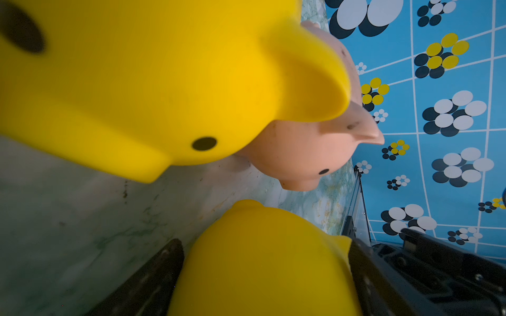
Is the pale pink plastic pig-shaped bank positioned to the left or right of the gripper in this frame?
right
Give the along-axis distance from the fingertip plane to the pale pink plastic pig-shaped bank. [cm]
3.2
